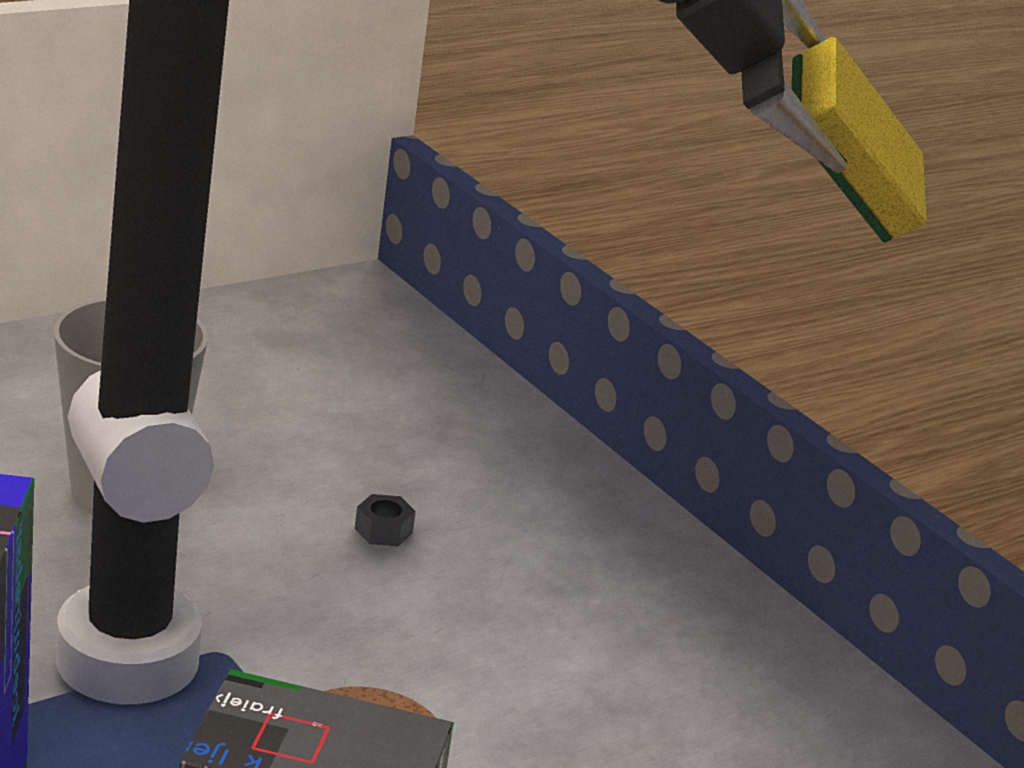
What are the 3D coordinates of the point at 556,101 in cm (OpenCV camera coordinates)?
(9.7, -61.4, 434.6)

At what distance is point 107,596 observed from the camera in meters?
1.065

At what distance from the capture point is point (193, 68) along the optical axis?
92.5cm

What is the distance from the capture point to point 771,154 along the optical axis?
424.7cm

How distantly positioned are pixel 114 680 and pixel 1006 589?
19.36 inches

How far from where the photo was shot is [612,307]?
136.4 centimetres

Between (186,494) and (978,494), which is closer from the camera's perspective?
(186,494)

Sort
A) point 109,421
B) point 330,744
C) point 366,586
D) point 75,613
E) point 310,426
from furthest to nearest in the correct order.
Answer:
point 310,426 → point 366,586 → point 75,613 → point 109,421 → point 330,744

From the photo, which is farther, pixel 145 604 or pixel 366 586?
pixel 366 586

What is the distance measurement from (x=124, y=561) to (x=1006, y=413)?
252.8 centimetres

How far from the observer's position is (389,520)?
1.245 m

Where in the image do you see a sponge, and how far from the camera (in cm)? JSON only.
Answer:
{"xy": [863, 140], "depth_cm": 111.2}

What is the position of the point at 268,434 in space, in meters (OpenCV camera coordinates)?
(-0.164, 0.034, 1.348)

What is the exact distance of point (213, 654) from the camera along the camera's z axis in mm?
1131

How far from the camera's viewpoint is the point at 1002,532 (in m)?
3.017

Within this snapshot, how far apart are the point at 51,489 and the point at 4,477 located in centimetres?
37.5

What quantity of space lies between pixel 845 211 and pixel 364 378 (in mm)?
2732

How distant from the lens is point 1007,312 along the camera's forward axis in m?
3.712
